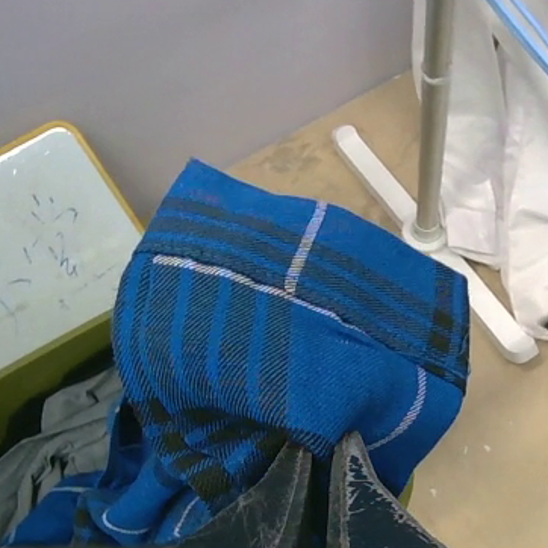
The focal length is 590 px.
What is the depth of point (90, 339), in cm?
50.2
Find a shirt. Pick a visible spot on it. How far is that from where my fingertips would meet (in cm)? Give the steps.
Where the fingertips would meet: pixel (327, 445), depth: about 14.8 cm
Shirt: pixel (292, 326), depth: about 13.5 cm
Forward = object depth - fingertip depth = 13.5 - 14.8 = -1.3 cm
Right of the fingertips: about -0.7 cm
Down from the fingertips: about -2.9 cm
Straight-line distance = sqrt(forward^2 + right^2 + down^2) = sqrt((-1.3)^2 + (-0.7)^2 + (-2.9)^2) = 3.3 cm
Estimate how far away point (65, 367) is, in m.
0.512
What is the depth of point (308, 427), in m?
0.129
